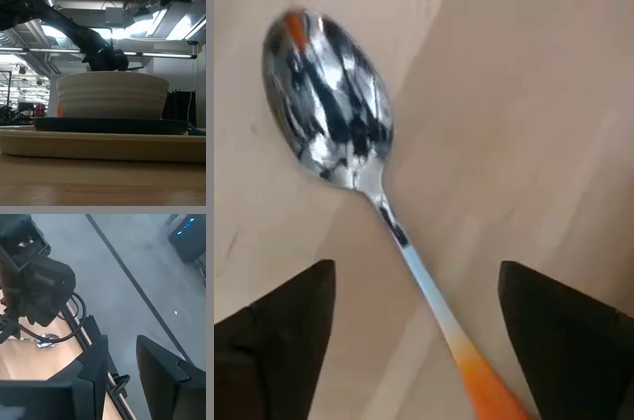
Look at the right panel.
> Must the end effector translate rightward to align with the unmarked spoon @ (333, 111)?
No.
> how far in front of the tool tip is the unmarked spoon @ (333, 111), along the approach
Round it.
0.03 m.
